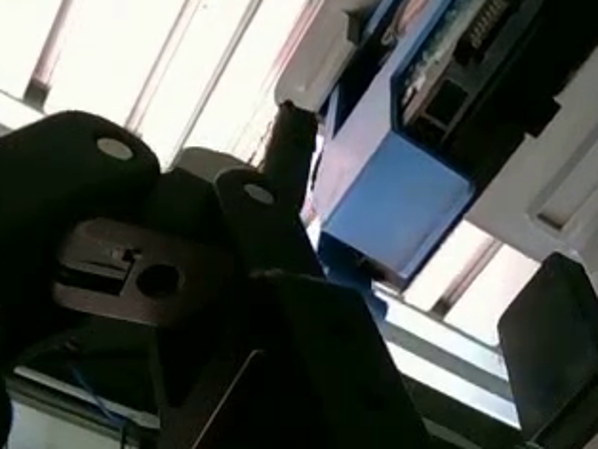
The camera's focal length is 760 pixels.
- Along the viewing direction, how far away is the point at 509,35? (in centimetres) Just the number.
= 14.2
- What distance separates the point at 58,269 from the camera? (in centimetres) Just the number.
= 9.6
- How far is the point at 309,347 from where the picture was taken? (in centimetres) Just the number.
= 8.1
